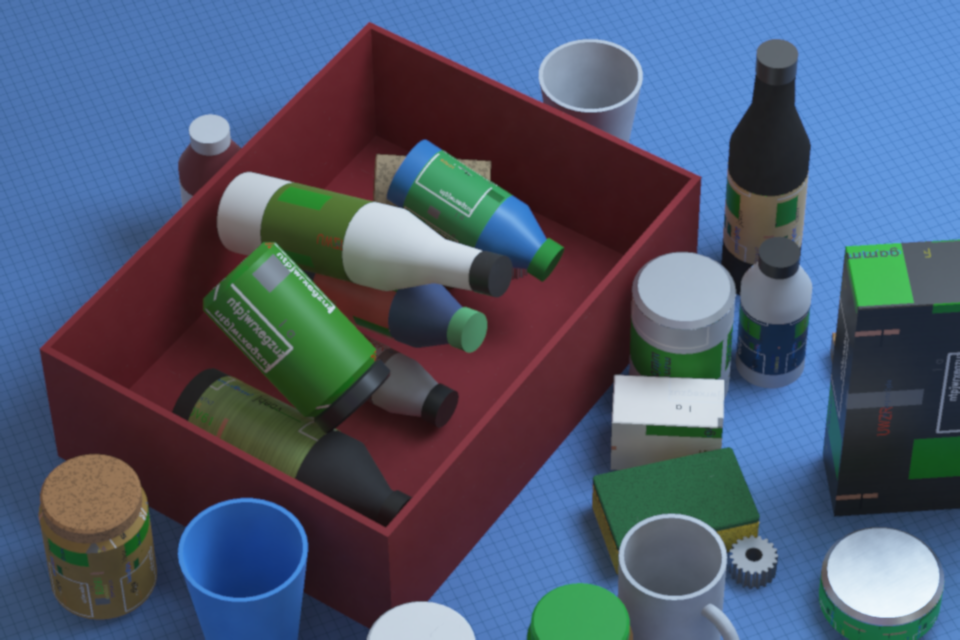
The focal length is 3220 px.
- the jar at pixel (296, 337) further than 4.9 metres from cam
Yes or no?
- No.
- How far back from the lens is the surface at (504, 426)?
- 2.24 metres.
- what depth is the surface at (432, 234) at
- 2.28 metres.
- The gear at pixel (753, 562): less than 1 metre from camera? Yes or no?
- No.
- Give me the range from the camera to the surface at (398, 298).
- 2.32 metres.
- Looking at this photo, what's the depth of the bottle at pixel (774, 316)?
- 2.33 metres.
